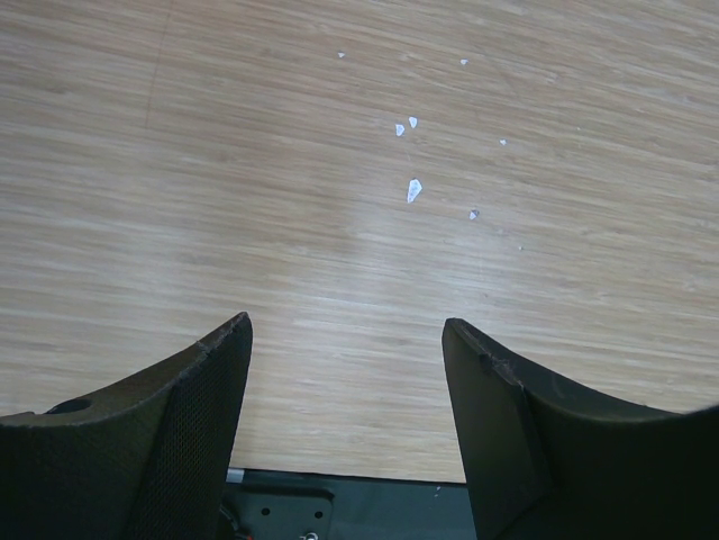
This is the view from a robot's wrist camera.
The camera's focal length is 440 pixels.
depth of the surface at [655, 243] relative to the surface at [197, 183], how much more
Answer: About 5.4 centimetres.
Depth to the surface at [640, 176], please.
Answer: That's 32.4 centimetres.
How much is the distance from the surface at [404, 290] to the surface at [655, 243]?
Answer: Looks like 20.0 centimetres.
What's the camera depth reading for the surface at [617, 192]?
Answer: 32.5 centimetres or so.
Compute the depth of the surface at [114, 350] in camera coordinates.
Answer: It's 29.7 centimetres away.
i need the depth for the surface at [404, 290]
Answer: It's 31.7 centimetres away.
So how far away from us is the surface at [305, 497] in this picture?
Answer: 33.5 centimetres, roughly.
